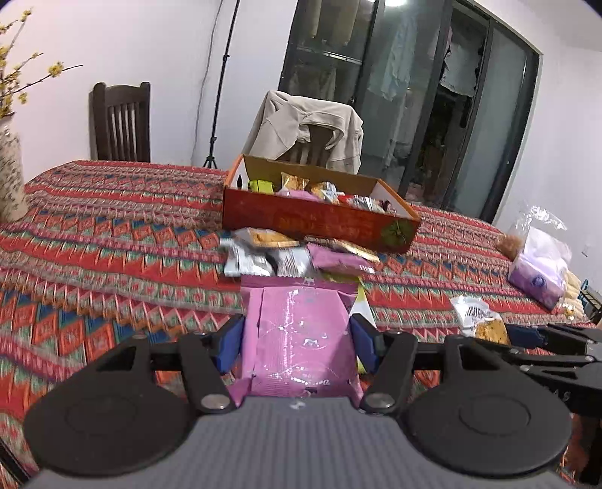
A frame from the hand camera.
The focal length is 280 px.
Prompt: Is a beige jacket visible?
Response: Yep.

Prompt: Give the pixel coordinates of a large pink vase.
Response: No large pink vase in this image.

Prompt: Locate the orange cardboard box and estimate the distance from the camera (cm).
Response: [320, 222], 43.6 cm

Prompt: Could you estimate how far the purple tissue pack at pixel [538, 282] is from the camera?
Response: 42.2 cm.

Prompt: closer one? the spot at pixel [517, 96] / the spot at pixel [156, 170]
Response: The spot at pixel [156, 170].

